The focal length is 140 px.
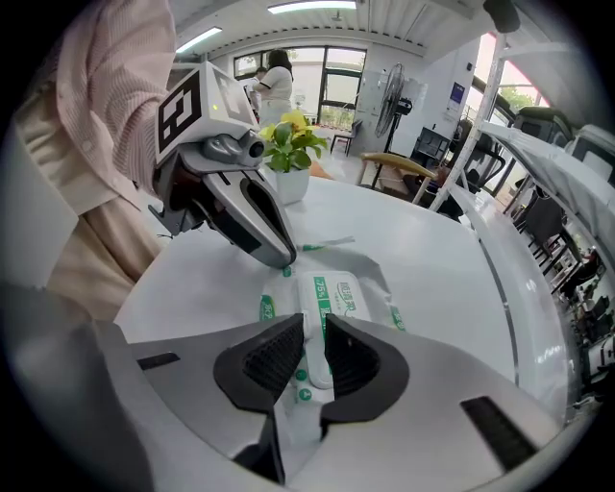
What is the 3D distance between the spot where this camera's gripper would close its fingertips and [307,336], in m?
0.020

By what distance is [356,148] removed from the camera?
2.803m

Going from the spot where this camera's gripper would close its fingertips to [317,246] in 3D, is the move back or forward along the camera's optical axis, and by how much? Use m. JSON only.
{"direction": "forward", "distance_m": 0.060}

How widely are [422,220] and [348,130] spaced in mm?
3747

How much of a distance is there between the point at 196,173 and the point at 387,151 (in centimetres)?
183.2

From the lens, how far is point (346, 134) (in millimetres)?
2608

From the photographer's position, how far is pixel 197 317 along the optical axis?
0.432 feet

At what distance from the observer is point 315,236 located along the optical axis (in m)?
0.230

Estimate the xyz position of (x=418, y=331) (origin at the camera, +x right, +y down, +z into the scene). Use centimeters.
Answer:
(13.0, 10.7, 14.3)

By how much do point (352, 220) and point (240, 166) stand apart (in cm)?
20.2

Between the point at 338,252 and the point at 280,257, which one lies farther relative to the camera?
the point at 338,252

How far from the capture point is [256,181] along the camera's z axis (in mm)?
144

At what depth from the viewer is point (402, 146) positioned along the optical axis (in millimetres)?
2543

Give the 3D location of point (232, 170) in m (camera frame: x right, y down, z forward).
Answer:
(-0.076, -0.069, 0.113)

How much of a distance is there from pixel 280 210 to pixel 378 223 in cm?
19.5

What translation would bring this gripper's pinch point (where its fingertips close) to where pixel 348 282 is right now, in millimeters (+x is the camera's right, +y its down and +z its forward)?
(40, -17, 34)

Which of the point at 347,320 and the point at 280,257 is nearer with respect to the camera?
the point at 347,320

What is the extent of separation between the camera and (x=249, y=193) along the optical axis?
0.141 metres

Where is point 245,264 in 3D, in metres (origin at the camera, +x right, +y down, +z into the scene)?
(-0.093, 0.026, 0.182)

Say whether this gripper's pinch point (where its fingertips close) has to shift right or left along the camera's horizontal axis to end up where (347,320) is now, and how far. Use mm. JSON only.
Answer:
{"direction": "right", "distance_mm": 30}

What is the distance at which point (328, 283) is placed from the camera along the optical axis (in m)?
0.138

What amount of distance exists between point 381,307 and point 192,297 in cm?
21.7

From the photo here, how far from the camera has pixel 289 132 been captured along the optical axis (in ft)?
0.589

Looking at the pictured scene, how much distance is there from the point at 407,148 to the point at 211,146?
12.690 feet

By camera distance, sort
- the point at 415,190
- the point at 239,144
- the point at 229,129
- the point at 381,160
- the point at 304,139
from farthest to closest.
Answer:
the point at 415,190, the point at 381,160, the point at 304,139, the point at 239,144, the point at 229,129

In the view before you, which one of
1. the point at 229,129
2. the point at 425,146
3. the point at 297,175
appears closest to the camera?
the point at 229,129

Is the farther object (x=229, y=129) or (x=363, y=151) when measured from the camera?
(x=363, y=151)
